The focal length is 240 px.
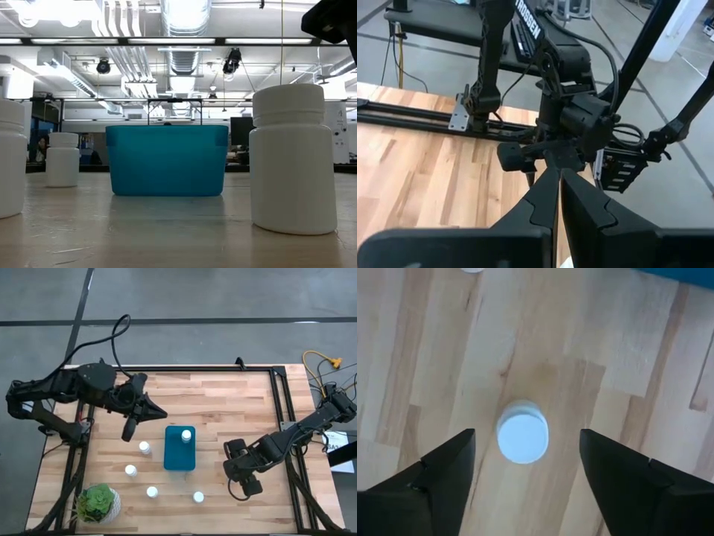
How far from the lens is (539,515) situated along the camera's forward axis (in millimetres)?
256

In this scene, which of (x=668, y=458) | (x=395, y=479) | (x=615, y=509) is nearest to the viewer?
(x=395, y=479)

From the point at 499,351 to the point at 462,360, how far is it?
1.45 inches

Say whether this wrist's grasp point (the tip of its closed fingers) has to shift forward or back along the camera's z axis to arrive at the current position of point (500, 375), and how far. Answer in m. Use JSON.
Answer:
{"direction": "forward", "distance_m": 0.122}

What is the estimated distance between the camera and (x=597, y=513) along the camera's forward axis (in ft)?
0.848

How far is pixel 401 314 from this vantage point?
0.217 meters

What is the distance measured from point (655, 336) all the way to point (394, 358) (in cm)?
25.0

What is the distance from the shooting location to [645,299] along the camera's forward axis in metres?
0.234

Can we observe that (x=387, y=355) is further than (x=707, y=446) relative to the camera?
No

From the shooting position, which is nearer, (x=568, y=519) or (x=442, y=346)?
(x=442, y=346)

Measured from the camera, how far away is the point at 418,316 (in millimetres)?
219

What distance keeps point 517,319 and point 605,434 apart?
0.140 metres

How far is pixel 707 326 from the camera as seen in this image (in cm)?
24.0

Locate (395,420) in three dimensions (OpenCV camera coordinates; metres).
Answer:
(-0.140, 0.019, 0.231)

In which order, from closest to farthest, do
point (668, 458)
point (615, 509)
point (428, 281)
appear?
point (615, 509) < point (428, 281) < point (668, 458)

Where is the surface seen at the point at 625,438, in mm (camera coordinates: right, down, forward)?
(87, 36, 248)

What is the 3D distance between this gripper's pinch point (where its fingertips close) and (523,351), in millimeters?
138

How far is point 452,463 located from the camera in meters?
0.072

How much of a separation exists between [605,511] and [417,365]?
0.208 meters

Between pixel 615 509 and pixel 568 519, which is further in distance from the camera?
pixel 568 519

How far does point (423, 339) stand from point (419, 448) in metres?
0.108

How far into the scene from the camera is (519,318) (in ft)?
0.743

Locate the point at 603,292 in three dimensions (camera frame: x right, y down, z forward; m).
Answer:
(0.062, -0.100, 0.229)

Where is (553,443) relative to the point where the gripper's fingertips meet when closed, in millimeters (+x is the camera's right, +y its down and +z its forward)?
(18, 23, 135)

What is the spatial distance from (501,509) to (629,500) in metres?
0.205

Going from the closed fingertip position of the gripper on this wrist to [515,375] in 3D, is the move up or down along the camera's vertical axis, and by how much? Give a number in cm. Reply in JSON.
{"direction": "up", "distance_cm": 4.4}

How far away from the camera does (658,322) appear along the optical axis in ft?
0.776
